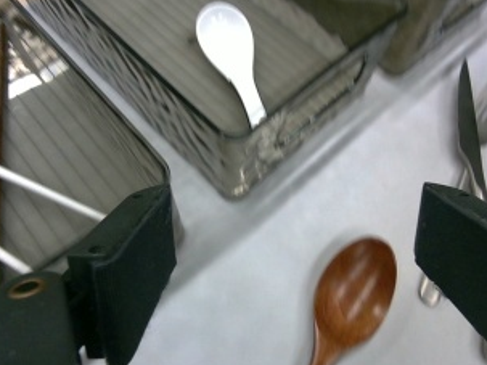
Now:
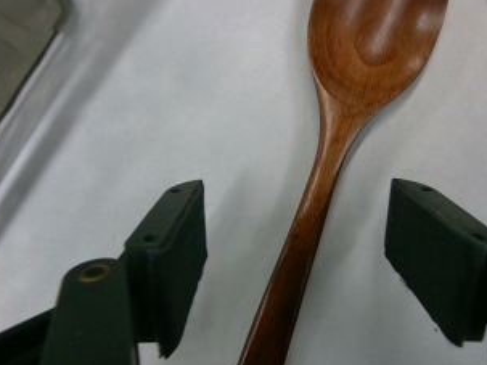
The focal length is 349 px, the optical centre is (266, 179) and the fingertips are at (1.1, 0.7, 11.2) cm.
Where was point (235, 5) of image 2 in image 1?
[275, 259]
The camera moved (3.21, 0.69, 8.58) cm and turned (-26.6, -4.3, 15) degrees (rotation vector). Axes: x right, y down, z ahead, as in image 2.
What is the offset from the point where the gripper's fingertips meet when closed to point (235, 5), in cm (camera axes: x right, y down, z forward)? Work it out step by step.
In image 1: (275, 259)
Lens distortion: small
Corrected for the turn = (275, 259) rotated by (26.6, 4.3, -15) degrees = (301, 87)
Shift in y = 87 - 5 = 82 px
Pixels from centre = 87 - 179 = -92 px
Depth = (focal length * move down - pixels from centre * move ahead) / shift = (349 * 0.69 - (-92) * 8.58) / 82 = (240.81 - (-789.36)) / 82 = 1030.17 / 82 = 12.6 cm
Right of the camera = (x - centre x) * depth / focal length = (235 - 266) * 12.6 / 349 = -1.1 cm
Down from the camera = (y - centre y) * depth / focal length = (5 - 179) * 12.6 / 349 = -6.3 cm
Offset = (right, down, depth) - fingertips = (-1.1, -6.3, 12.6) - (1.1, 0.7, 11.2) = (-2.2, -7.0, 1.4) cm
If I closed now, would that point be between the fingertips? no
